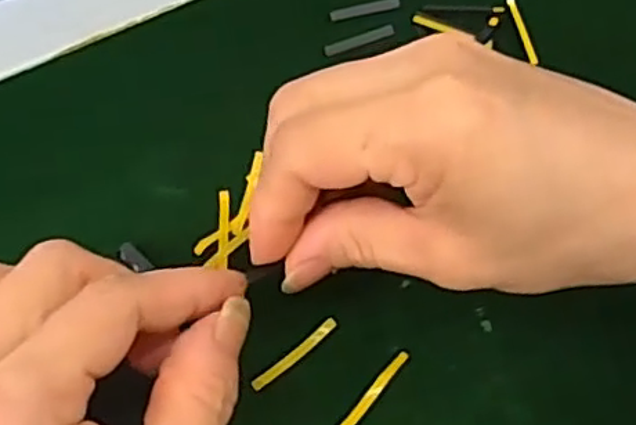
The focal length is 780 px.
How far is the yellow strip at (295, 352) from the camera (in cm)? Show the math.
Opposite edges: (253, 390), (336, 321)
True span ~ 3.5 cm
Span in pixels = sqrt((336 - 253)**2 + (390 - 321)**2) = 108 px
Depth = focal length * true span / span in pixels = 780 * 3.5 / 108 = 25.3 cm
